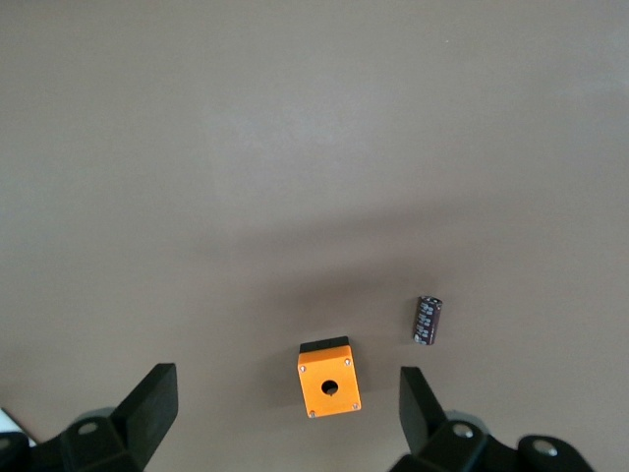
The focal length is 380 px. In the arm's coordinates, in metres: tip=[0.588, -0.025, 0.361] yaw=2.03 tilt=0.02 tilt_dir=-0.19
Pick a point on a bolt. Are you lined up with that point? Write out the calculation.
Bolt: at (543, 446)
Going straight down, the gripper lands at: (310, 245)
Error right in the picture ~ 0.070 m
Error up in the picture ~ 0.015 m (measured in the arm's xy plane; from this camera angle, the point appears below the landing spot)
Picture right, in the arm's axes = (cos(yaw), sin(yaw)) = (cos(2.03), sin(2.03)) = (-0.443, 0.896)
Picture up, in the arm's axes = (-sin(yaw), cos(yaw)) = (-0.896, -0.443)
Move = error right * picture right + error up * picture up = 0.070 * (-0.443, 0.896) + 0.015 * (-0.896, -0.443) = (-0.044, 0.056) m
Goal = tip + move = (0.588, -0.025) + (-0.044, 0.056) = (0.544, 0.031) m
Distance to move = sqrt((-0.044)**2 + 0.056**2) = 0.071 m
Lined up (within 0.02 m)? 0.071 >= 0.02, so no
